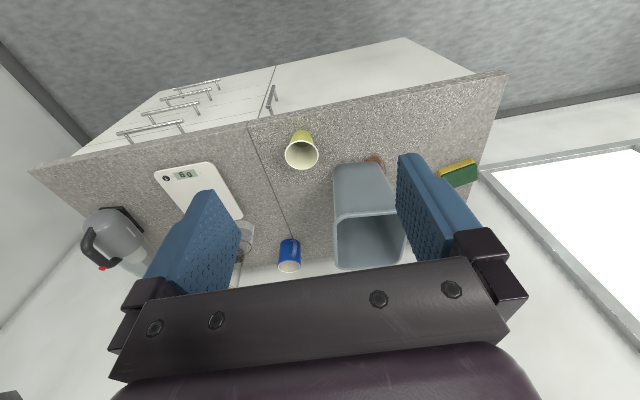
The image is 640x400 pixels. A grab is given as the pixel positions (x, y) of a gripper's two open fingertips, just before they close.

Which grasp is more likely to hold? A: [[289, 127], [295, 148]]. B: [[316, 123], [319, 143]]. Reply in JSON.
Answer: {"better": "A", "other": "misses"}

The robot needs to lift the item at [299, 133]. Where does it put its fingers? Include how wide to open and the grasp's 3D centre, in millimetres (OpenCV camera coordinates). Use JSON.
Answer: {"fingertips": [[299, 126], [303, 146]], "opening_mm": 49, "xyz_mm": [-42, -143, 530]}

